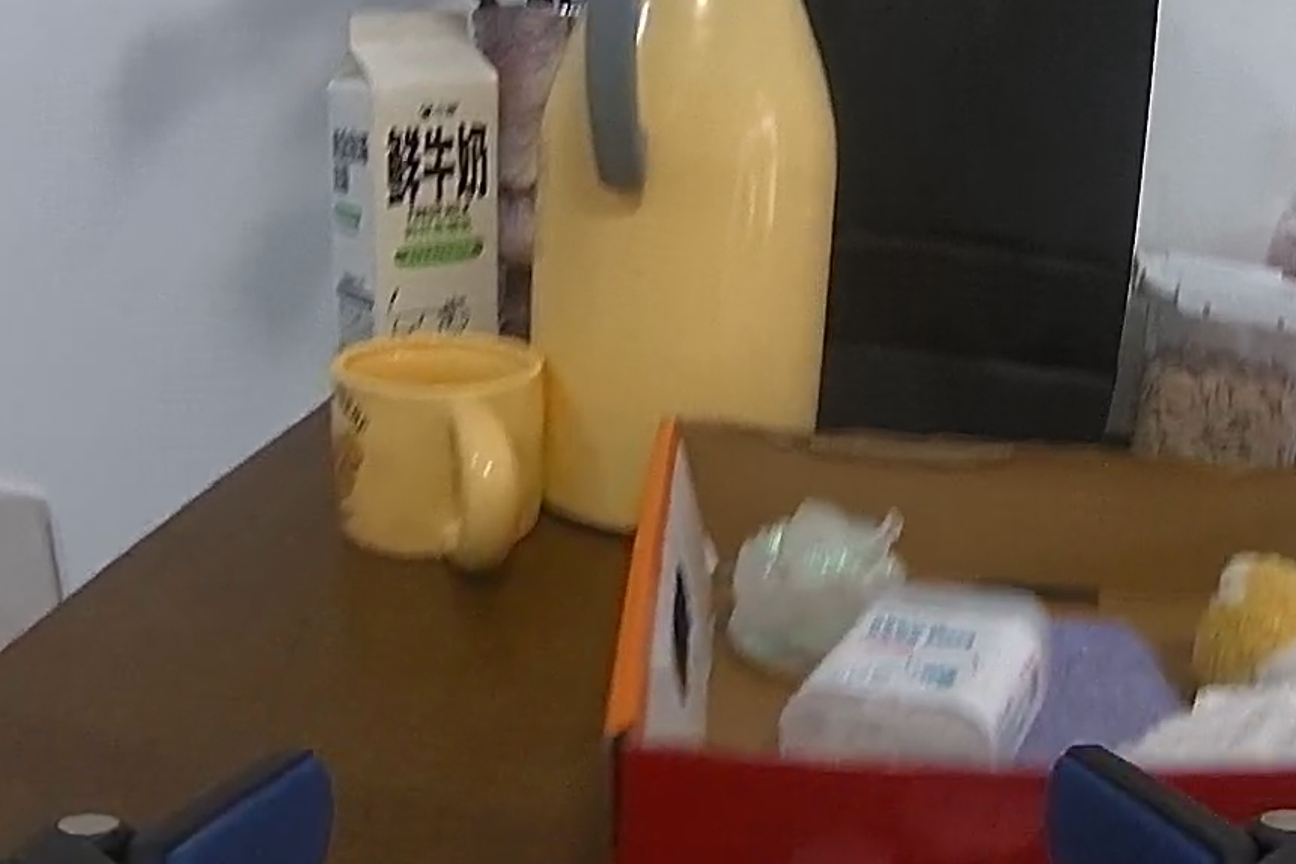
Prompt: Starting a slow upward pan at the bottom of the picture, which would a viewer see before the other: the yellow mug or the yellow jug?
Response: the yellow mug

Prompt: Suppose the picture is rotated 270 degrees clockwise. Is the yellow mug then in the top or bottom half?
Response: bottom

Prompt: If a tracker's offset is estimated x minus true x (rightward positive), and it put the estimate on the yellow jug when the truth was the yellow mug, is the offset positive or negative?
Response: positive

